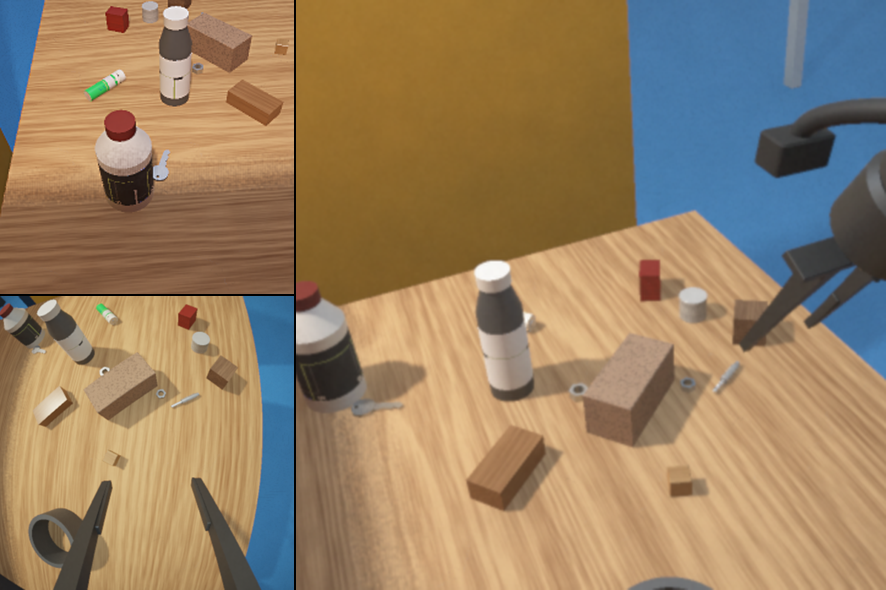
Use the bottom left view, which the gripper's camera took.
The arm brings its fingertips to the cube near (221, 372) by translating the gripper 10.3 centimeters right, 7.2 centimeters up and 15.2 centimeters forward.
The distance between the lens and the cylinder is 24.7 centimeters.
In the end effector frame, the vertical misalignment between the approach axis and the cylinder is 11.7 centimeters up.
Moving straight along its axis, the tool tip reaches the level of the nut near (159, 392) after 17.7 centimeters.
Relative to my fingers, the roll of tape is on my left.
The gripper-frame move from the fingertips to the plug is 5.5 centimeters right, 2.8 centimeters up and 16.2 centimeters forward.
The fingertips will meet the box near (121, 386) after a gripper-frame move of 3.7 centimeters left, 4.9 centimeters up and 14.2 centimeters forward.
